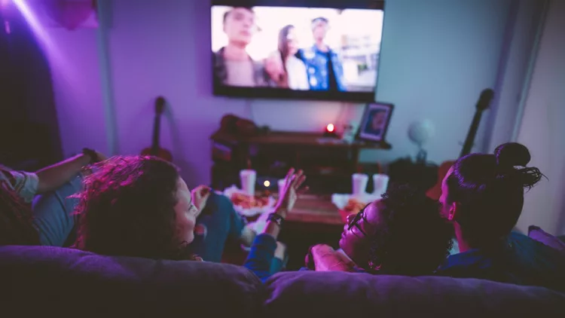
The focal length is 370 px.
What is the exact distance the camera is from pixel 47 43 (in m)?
3.12

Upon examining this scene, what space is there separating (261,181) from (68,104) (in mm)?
1946

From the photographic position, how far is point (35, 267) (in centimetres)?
78

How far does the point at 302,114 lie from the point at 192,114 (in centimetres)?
102

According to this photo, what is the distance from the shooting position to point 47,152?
3.20 m

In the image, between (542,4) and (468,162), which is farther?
(542,4)

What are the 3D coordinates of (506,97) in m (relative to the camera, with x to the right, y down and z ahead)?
(1.89, -0.52, 3.10)

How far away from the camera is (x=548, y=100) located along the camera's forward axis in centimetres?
252

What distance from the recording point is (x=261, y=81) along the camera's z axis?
313cm

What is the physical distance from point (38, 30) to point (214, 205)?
8.16 ft

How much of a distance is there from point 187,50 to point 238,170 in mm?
1172

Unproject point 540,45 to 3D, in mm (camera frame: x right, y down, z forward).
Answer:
(1946, -855, 2768)

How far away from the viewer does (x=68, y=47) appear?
10.3ft

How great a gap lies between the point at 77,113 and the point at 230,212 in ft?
7.43

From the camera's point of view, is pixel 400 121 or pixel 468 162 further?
pixel 400 121

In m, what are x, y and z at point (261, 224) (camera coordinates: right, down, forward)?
(-0.11, 0.34, 1.91)

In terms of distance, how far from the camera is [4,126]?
2934mm

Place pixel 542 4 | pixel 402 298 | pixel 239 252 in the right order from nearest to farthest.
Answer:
1. pixel 402 298
2. pixel 239 252
3. pixel 542 4

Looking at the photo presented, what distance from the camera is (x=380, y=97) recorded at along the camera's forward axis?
324 cm

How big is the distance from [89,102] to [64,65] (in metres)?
0.36

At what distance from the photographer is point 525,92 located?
2951 millimetres

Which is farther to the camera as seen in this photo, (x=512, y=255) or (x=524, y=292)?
(x=512, y=255)

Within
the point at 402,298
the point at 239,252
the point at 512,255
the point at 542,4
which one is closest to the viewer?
the point at 402,298
